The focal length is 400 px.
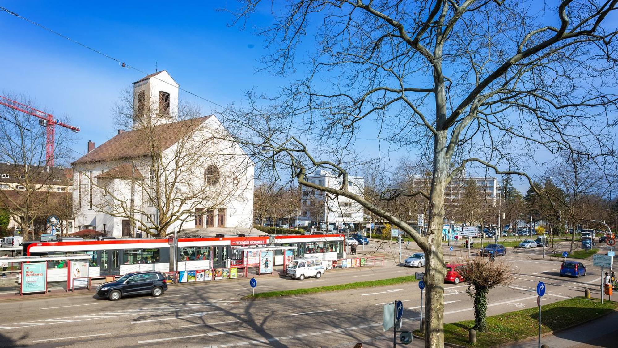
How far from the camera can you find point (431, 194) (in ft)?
25.4

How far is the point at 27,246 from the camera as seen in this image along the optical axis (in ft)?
86.4

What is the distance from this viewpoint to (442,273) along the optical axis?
25.0 feet

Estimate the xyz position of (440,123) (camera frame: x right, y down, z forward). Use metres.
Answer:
(2.60, -0.99, 7.97)

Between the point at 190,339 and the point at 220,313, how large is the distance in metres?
4.57

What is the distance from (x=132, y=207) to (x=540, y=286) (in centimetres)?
3197

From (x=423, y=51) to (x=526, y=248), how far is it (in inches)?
2603

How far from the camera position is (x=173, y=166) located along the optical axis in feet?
146

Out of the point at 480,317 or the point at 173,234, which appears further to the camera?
the point at 173,234

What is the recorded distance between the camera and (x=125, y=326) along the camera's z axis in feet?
54.4

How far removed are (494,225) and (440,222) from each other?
5918cm

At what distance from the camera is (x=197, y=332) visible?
52.2ft

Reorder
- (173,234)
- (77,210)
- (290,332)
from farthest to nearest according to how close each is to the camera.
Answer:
(77,210) → (173,234) → (290,332)

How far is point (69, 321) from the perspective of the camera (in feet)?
56.7

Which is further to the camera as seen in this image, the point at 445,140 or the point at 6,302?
the point at 6,302

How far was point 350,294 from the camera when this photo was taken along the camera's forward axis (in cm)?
2550

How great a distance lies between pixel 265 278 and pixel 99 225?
1454 inches

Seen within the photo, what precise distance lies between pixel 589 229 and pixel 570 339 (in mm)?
10877

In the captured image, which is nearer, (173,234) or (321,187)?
(321,187)

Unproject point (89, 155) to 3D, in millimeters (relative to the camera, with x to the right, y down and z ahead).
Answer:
(-38112, -3160, 69750)

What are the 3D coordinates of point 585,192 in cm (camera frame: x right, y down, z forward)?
(543, 36, 790)

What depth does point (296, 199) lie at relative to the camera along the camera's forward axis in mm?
8422

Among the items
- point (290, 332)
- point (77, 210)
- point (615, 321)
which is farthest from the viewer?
point (77, 210)
